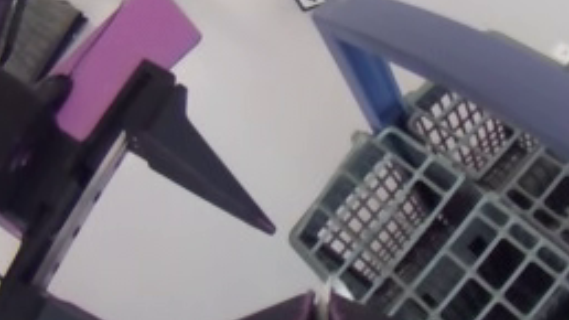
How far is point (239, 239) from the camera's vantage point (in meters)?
0.403

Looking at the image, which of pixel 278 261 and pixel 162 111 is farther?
pixel 278 261

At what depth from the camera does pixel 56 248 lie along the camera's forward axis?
214mm

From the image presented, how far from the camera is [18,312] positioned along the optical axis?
0.188 m

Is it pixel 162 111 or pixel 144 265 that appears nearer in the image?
pixel 162 111

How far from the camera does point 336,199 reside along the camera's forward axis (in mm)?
223

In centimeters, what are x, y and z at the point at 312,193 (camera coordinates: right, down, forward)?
(2.1, 2.6, 39.0)

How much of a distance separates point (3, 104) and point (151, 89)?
8.2cm

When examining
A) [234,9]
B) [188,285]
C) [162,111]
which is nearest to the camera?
[162,111]

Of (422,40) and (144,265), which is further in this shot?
(144,265)

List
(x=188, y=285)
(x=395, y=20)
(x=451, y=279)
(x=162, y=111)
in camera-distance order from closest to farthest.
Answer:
(x=395, y=20) → (x=451, y=279) → (x=162, y=111) → (x=188, y=285)

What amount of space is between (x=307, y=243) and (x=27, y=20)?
37.20 inches

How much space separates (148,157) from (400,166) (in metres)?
0.124

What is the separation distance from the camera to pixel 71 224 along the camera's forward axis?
22.0 cm

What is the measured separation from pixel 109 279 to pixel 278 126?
0.722 feet

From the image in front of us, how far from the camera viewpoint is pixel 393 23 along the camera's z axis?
0.139 metres

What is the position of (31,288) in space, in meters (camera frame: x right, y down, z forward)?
(-0.110, 0.054, 0.193)

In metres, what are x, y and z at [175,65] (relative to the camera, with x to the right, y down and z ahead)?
(-0.129, -0.111, 0.574)

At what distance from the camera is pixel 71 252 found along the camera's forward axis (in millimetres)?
507

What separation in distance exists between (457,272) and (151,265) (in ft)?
1.038

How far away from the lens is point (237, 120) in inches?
18.67

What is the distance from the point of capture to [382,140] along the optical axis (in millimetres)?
215

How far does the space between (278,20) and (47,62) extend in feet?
1.484
